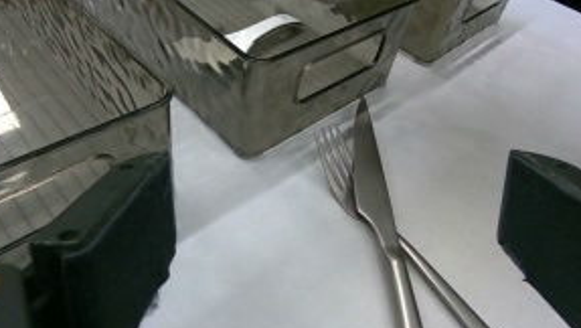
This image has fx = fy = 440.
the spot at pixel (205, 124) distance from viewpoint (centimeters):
29.6
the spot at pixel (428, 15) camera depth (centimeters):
35.3
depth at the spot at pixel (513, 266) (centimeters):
25.1
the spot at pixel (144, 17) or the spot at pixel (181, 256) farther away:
spot at pixel (144, 17)
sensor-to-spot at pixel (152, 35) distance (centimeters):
29.4
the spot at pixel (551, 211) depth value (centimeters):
8.1
